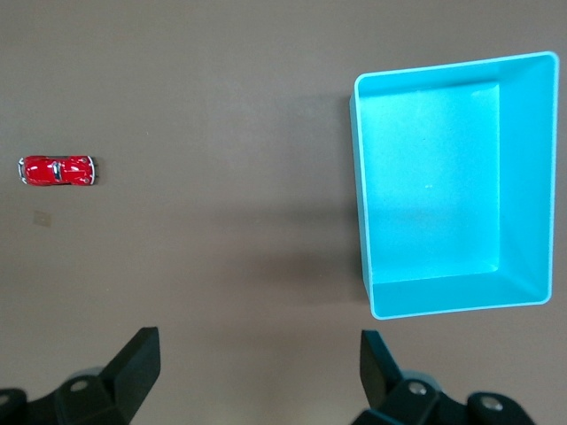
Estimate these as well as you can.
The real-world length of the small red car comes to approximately 11.5 centimetres.
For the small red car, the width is 4.2 centimetres.
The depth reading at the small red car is 50.8 centimetres.
